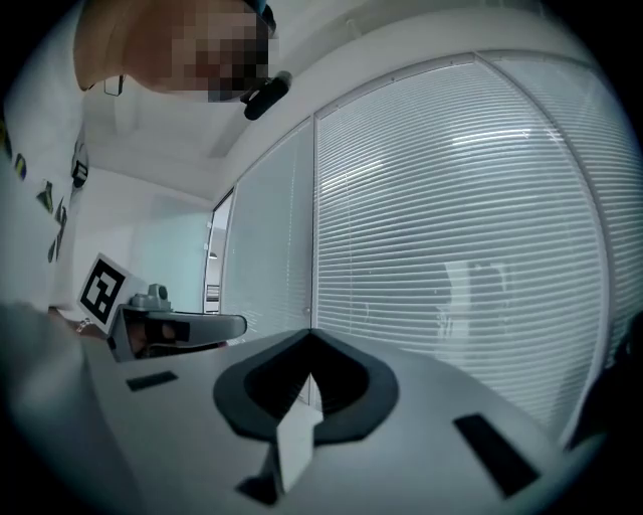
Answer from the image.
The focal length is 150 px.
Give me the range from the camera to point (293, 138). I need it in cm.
92.8 cm.

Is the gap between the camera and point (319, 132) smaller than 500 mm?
Nope.

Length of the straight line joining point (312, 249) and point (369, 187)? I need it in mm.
346 mm.

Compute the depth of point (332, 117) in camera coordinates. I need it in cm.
73.1 cm.

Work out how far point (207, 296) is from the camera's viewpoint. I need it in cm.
190.9 cm.

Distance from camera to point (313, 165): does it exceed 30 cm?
Yep.

